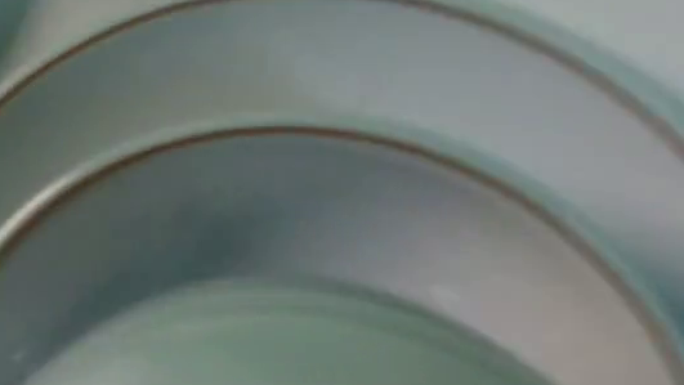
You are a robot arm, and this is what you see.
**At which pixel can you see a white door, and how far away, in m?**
I can't find the white door in this picture.

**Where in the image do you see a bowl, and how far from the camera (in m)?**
(356, 192), 0.237 m

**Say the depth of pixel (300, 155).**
0.235 m from the camera.

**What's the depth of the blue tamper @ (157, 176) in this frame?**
This photo doesn't show any blue tamper.

